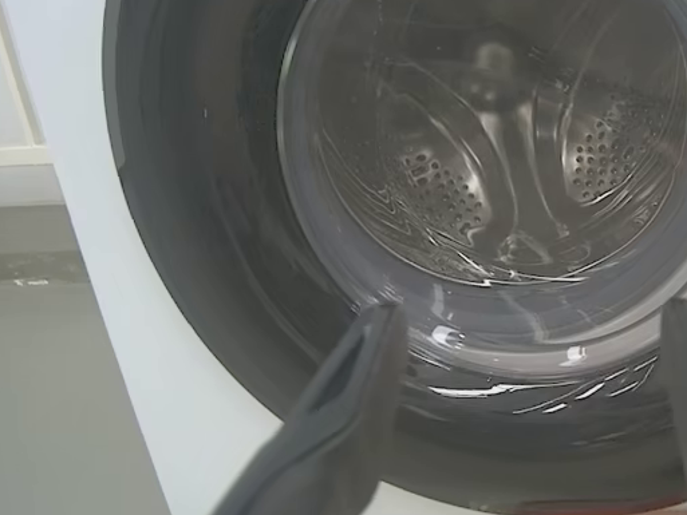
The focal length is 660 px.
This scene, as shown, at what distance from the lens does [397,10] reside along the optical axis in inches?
15.72

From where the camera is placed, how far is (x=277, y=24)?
400mm

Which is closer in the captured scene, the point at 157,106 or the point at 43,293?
the point at 157,106

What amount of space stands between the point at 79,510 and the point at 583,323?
63.9 cm

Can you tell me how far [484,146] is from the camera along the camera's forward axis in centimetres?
44.7

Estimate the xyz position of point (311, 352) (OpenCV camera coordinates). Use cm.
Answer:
(-1.9, 6.4, 46.9)

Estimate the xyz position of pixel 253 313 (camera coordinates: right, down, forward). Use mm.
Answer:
(-55, 36, 467)

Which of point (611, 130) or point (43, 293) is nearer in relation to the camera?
point (611, 130)

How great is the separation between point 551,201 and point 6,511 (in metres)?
0.735

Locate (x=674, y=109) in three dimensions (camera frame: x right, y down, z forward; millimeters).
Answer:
(210, -96, 387)

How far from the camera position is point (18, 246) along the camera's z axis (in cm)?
134.8

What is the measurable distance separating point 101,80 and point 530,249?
11.69 inches

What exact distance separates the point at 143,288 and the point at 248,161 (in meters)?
0.126

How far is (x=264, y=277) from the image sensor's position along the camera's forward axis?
463 millimetres

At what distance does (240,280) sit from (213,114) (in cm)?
10.8

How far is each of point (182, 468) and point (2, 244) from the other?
93.4 centimetres

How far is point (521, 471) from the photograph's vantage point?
18.19 inches

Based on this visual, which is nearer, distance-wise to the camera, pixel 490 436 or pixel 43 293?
pixel 490 436

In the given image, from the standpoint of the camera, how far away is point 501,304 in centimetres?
48.8

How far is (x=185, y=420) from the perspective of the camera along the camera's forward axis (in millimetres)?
558

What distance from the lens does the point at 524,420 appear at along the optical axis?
46.3 cm
